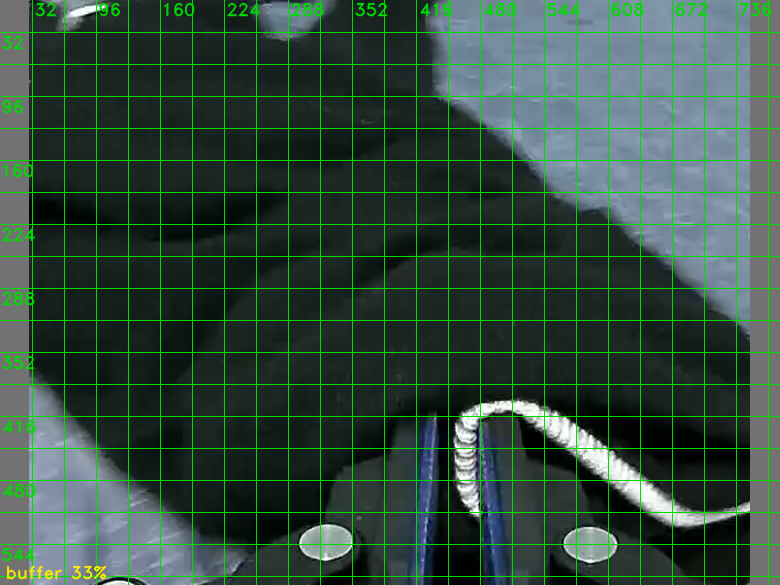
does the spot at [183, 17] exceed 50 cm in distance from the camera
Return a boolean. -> False
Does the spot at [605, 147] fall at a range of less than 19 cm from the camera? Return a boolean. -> False
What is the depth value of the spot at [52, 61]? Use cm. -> ~27 cm
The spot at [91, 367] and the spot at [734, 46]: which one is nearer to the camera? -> The spot at [91, 367]
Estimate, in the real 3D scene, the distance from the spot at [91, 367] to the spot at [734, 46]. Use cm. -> ~58 cm
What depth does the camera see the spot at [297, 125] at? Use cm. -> ~27 cm
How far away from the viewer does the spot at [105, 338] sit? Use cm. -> ~22 cm
